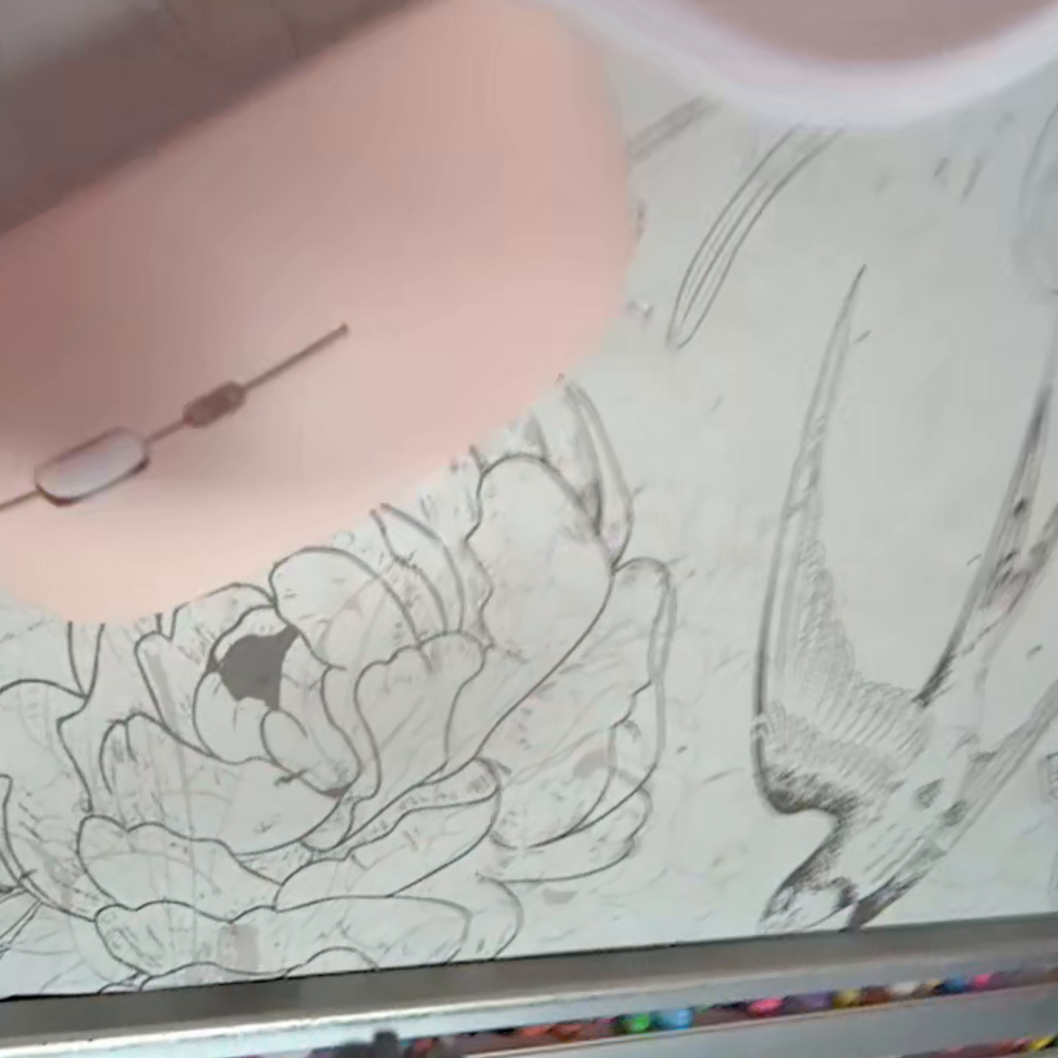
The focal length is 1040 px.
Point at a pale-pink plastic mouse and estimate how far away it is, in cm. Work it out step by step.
Pixel: (222, 350)
Endpoints: (179, 136), (385, 499)
Size in the image = sqrt((385 - 179)**2 + (499 - 136)**2) = 417 px
Actual size ~ 5.4 cm
Distance = focal length * actual size / size in the image = 1040 * 5.4 / 417 = 13.5 cm
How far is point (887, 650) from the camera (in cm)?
23.8
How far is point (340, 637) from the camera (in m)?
0.189
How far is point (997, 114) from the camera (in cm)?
18.7
